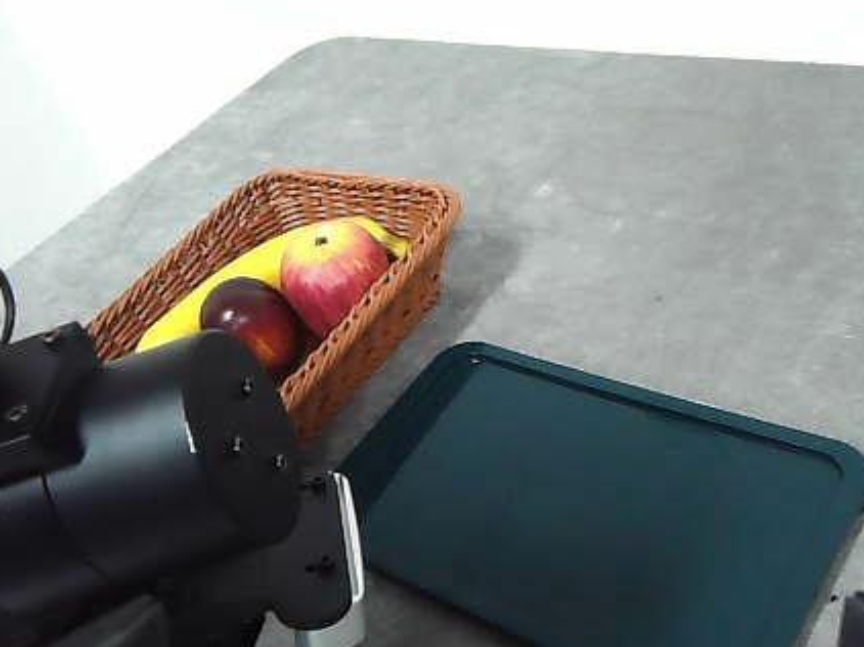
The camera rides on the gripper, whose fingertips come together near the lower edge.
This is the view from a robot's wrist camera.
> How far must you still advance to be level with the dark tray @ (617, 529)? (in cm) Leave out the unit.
30.4
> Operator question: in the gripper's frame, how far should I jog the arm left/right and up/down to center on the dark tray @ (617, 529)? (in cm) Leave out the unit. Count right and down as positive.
5.8, 15.5
